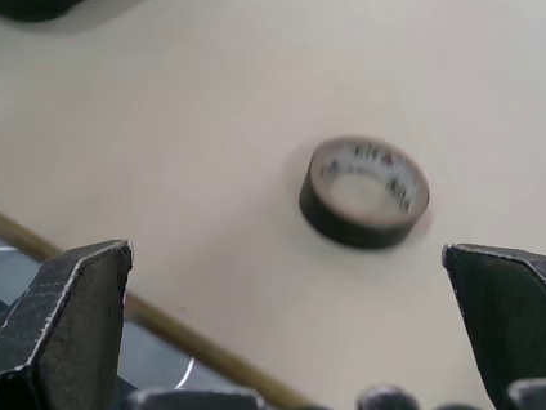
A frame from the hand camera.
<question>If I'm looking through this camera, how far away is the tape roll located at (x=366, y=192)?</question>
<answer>Around 8.5 inches.</answer>
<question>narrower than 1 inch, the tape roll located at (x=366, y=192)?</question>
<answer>No.</answer>
